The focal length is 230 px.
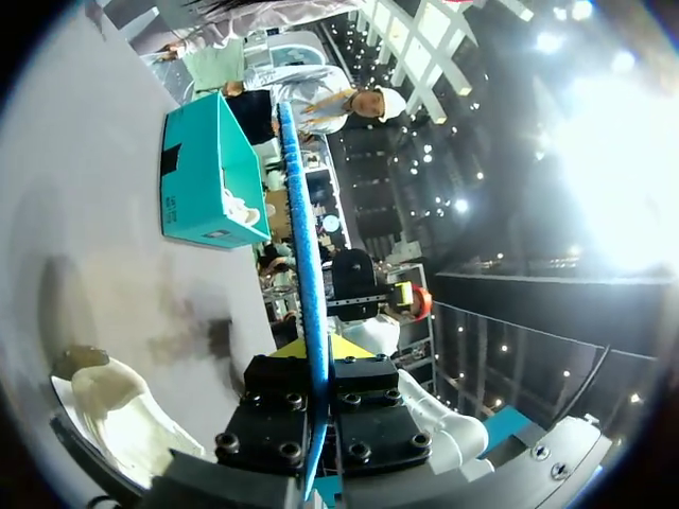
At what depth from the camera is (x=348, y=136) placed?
647.9 centimetres

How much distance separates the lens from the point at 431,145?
525.4 cm

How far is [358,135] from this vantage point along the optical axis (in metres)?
6.52

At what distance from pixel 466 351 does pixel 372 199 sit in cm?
523.9

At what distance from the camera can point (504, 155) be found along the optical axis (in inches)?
126.61

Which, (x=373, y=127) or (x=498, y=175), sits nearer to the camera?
(x=498, y=175)

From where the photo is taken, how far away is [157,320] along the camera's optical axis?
0.874 ft

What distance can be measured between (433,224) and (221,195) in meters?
6.41

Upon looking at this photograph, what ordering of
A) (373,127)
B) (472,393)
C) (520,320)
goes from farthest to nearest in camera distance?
(373,127), (472,393), (520,320)

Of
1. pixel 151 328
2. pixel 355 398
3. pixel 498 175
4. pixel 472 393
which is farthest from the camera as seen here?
pixel 472 393

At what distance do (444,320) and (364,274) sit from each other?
6.88 meters

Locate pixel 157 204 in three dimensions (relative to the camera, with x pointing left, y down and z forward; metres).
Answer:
(0.326, -0.093, 0.317)

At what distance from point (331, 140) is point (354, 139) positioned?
0.76 meters

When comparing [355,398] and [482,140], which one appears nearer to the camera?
[355,398]

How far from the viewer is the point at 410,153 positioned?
6.21 metres

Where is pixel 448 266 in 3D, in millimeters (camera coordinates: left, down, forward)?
(-3164, 344, 5565)

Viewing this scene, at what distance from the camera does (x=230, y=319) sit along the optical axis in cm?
56.2

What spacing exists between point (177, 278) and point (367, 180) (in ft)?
21.76

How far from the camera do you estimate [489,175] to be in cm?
376.3

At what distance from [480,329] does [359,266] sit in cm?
596.7

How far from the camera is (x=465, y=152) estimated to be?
4230 mm

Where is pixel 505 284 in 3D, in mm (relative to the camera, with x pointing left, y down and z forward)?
(-3498, 619, 3521)
